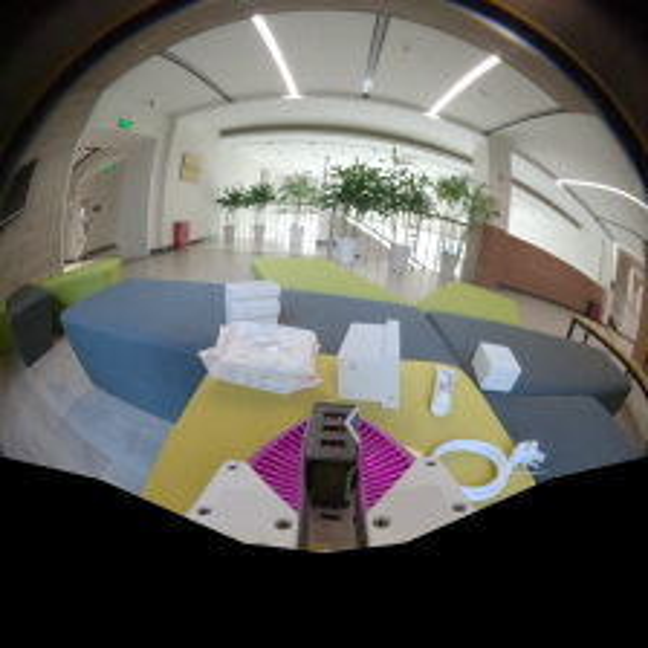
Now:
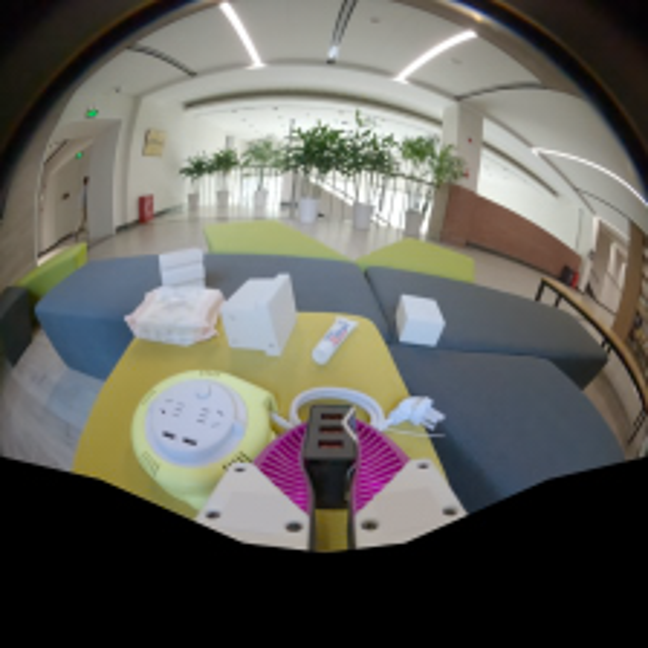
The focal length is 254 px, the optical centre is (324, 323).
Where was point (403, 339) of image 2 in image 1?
[484, 386]
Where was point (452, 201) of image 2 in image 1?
[486, 241]
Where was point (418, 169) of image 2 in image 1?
[452, 209]
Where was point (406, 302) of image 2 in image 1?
[486, 350]
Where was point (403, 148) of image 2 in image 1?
[438, 188]
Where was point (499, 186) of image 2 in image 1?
[527, 223]
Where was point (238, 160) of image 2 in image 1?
[275, 195]
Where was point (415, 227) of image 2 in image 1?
[450, 269]
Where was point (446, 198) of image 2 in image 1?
[480, 238]
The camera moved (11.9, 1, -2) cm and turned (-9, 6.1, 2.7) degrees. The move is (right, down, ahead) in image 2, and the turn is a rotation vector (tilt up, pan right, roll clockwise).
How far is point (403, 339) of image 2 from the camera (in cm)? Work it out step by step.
In image 1: (484, 386)
Lens distortion: too large to triangulate
Depth: about 47.4 cm
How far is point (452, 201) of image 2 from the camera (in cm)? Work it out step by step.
In image 1: (486, 241)
Lens distortion: too large to triangulate
Depth: about 360.7 cm
